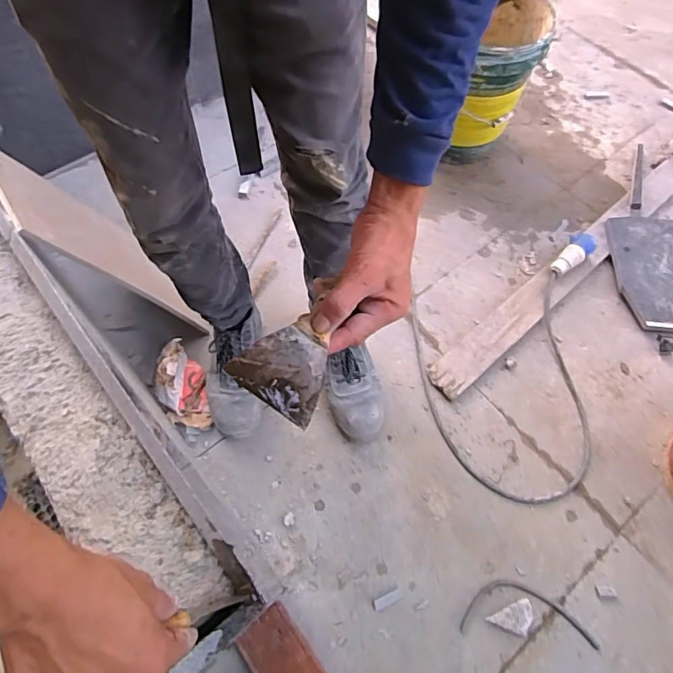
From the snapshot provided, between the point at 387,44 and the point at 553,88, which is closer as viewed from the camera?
the point at 387,44

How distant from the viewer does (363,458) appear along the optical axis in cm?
91.8

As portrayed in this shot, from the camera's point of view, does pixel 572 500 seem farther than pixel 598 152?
No

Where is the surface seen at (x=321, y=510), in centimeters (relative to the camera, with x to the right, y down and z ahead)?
(-2.8, 32.4, 87.0)

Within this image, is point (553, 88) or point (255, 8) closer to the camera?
point (255, 8)

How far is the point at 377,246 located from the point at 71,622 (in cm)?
32.8

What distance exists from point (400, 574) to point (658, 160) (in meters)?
1.345

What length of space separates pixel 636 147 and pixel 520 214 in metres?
0.482

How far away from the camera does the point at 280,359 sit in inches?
14.40

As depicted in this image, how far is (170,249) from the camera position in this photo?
0.606 meters

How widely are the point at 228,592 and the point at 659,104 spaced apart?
6.054 feet

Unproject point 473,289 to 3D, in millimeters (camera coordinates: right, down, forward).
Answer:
(330, -113, 1128)

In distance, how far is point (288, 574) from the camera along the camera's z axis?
823mm

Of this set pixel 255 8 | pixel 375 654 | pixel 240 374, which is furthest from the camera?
pixel 375 654

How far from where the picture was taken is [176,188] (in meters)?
0.536

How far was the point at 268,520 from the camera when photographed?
859 mm

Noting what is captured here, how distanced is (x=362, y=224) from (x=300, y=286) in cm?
69.0

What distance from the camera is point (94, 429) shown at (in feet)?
1.813

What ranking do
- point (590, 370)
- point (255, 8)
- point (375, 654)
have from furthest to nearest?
point (590, 370), point (375, 654), point (255, 8)

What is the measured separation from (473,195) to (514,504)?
2.691ft

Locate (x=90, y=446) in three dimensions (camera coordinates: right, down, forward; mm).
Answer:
(-287, 128, 544)

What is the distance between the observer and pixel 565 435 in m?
0.962

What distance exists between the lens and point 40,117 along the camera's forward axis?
1119 millimetres
